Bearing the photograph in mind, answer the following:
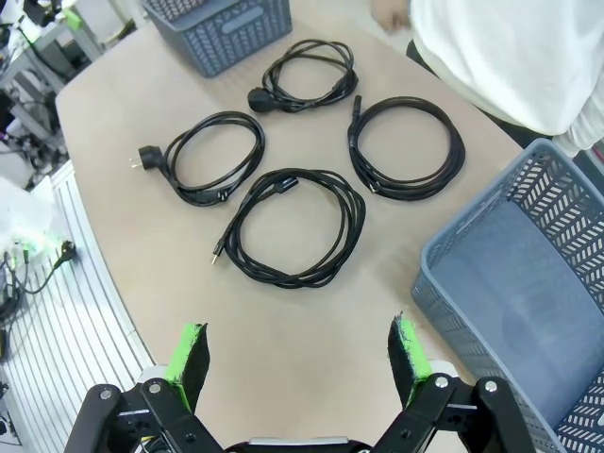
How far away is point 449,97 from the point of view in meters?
0.480

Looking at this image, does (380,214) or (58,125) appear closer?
(380,214)

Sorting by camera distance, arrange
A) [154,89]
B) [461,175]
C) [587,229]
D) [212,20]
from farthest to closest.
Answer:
[154,89], [212,20], [461,175], [587,229]

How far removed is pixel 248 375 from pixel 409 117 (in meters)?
0.421

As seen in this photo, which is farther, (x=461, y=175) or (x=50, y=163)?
(x=50, y=163)

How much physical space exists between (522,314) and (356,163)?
29.4 centimetres

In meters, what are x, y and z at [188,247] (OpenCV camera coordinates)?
(-0.155, 0.018, 0.453)

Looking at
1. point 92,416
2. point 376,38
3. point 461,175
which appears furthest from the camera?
point 376,38

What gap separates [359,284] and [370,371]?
104 millimetres

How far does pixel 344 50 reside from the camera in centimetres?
54.5

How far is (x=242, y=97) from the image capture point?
1.762 ft

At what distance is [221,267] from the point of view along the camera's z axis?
0.435 meters

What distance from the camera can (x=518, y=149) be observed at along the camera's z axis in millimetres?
433

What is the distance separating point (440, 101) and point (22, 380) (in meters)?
1.046

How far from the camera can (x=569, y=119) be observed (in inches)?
14.80

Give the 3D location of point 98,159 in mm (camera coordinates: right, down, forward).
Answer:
(-373, -137, 543)

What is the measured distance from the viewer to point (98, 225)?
49.2cm

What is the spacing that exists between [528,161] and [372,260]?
224mm

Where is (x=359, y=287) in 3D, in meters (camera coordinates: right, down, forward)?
(0.069, 0.063, 0.401)

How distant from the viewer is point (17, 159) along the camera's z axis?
161.1 centimetres

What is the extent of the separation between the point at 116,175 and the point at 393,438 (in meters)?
0.583

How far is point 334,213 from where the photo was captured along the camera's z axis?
17.30 inches

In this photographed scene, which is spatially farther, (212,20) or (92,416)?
(212,20)
